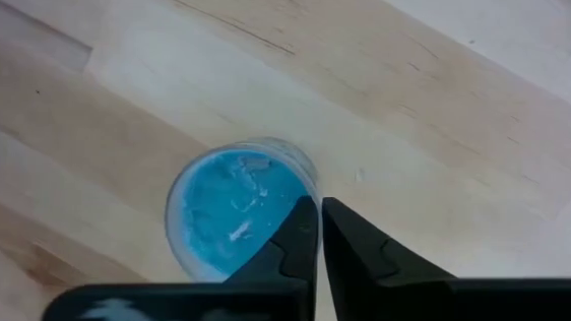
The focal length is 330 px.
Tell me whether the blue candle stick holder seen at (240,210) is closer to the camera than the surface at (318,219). No.
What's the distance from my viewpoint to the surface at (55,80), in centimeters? 15.4 cm.
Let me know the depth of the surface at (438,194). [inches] 5.4 in.
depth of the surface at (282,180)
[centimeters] 13.4 cm.
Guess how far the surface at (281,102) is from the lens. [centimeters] 14.2 cm.
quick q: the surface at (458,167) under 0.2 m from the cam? Yes.
